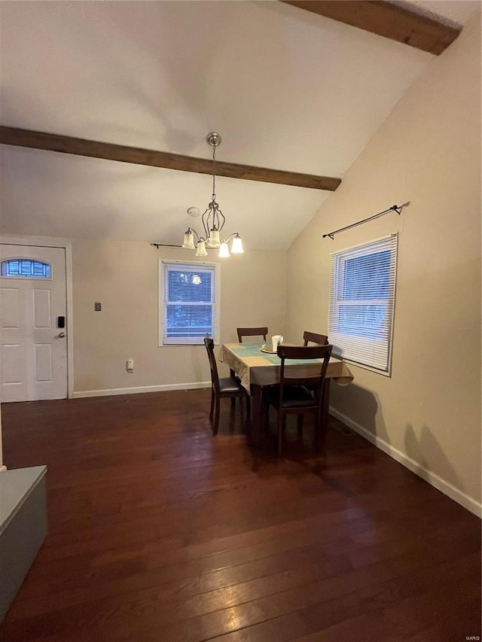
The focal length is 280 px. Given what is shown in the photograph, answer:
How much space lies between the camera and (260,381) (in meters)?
2.42

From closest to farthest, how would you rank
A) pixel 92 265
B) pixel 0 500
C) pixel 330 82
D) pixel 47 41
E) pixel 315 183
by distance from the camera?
pixel 0 500, pixel 47 41, pixel 330 82, pixel 315 183, pixel 92 265

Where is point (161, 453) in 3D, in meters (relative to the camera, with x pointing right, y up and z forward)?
(-0.69, -1.15, 2.46)

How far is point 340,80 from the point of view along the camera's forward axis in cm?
221

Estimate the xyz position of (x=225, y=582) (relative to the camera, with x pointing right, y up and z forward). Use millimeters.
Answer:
(-73, -1229, 1329)

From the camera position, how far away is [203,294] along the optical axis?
14.1 ft

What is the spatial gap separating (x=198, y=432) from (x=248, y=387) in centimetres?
85

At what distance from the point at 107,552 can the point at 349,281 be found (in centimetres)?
295

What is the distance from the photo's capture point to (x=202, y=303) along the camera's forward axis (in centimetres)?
431

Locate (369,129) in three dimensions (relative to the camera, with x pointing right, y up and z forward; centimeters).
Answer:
(119, 177, 261)

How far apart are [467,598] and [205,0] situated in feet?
11.3

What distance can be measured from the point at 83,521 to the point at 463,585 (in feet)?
6.61

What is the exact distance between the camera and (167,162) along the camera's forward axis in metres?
2.72

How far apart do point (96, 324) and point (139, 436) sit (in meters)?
1.83

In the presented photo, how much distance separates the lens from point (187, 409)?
3432 millimetres

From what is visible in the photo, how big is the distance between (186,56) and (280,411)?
2.75 metres

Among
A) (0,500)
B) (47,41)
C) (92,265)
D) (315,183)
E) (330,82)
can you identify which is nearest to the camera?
(0,500)

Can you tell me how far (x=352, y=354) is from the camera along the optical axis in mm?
2975

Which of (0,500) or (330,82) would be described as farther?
(330,82)

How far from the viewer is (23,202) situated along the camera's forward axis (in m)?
3.08

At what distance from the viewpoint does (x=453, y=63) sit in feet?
6.38

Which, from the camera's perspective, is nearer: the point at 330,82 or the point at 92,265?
the point at 330,82

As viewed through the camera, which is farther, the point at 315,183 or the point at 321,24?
the point at 315,183
